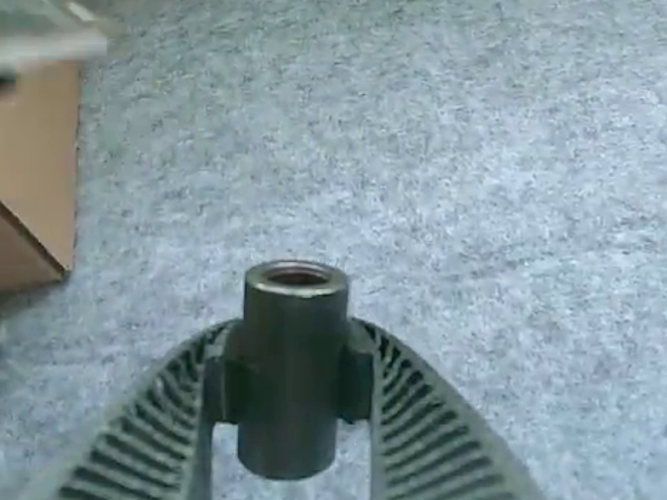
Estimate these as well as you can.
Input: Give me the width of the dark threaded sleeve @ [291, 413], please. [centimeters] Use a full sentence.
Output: The width across the dark threaded sleeve @ [291, 413] works out to 2.1 cm.
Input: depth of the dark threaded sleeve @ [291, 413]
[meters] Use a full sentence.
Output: The dark threaded sleeve @ [291, 413] sits 0.112 m from the camera.
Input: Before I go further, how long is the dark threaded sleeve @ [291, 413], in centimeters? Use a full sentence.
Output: In real life, the dark threaded sleeve @ [291, 413] is about 3.8 cm long.
